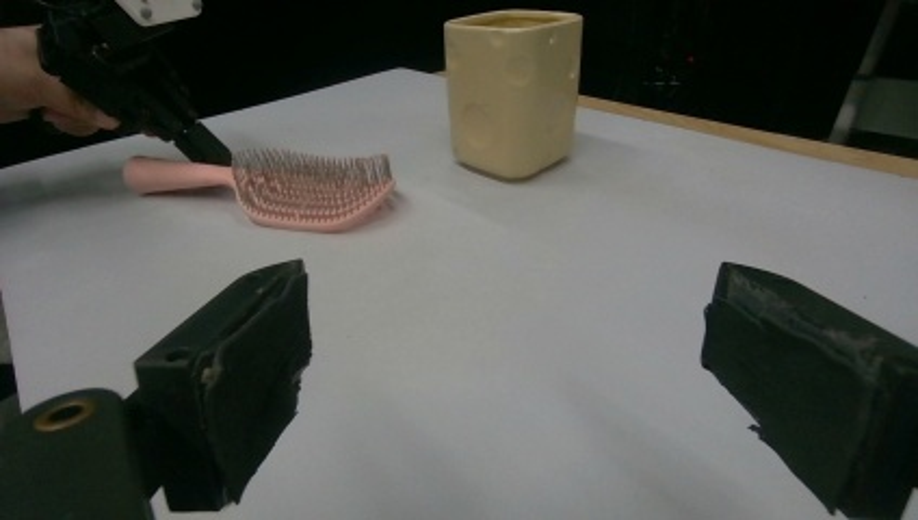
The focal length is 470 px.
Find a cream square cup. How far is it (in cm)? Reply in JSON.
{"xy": [512, 48], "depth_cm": 30.5}
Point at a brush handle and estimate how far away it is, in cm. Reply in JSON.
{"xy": [154, 176], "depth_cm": 37.7}
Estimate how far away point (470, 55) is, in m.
0.328
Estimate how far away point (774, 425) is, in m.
0.077
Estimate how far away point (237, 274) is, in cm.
28.8
